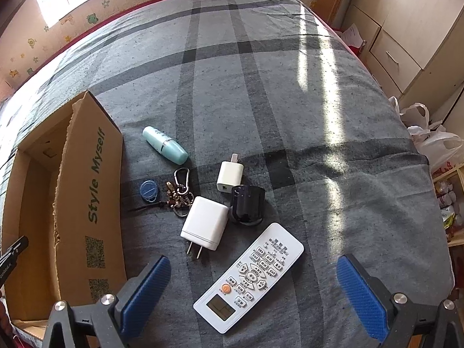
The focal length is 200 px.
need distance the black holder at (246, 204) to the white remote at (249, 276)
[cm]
Straight line: 7.6cm.
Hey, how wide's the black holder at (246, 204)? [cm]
About 3.6cm.
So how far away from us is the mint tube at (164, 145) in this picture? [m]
It's 0.242m away.
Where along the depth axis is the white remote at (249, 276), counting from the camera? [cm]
19.8cm.
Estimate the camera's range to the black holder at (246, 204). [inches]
The depth is 8.2in.
